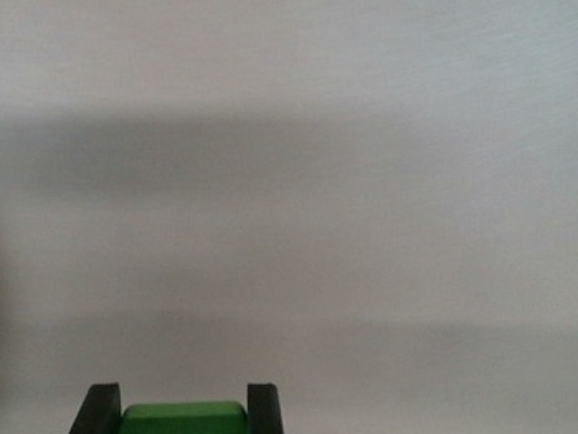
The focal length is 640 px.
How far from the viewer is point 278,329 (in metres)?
0.24

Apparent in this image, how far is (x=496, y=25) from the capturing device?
213 millimetres

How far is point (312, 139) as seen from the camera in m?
0.22

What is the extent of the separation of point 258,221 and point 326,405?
2.82 inches

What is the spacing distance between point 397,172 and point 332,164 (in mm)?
22

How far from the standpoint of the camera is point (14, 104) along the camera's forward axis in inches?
9.02

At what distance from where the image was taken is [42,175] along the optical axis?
0.764 ft

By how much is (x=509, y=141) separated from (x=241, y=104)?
0.09 metres

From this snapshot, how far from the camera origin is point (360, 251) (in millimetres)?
229

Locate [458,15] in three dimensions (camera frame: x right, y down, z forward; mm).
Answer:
(55, -67, 213)

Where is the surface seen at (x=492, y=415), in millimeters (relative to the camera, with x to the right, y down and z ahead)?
(71, 69, 235)

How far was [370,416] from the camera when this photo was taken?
0.782ft

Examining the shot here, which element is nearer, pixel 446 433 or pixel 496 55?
pixel 496 55

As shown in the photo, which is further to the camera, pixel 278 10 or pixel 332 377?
pixel 332 377

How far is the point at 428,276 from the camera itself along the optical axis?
0.23 meters

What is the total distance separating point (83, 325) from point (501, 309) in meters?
0.15

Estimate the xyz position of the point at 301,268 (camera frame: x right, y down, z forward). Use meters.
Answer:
(0.004, 0.018, 0.231)

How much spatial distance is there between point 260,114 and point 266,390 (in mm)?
104

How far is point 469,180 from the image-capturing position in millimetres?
222

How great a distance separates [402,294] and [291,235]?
4.4 cm
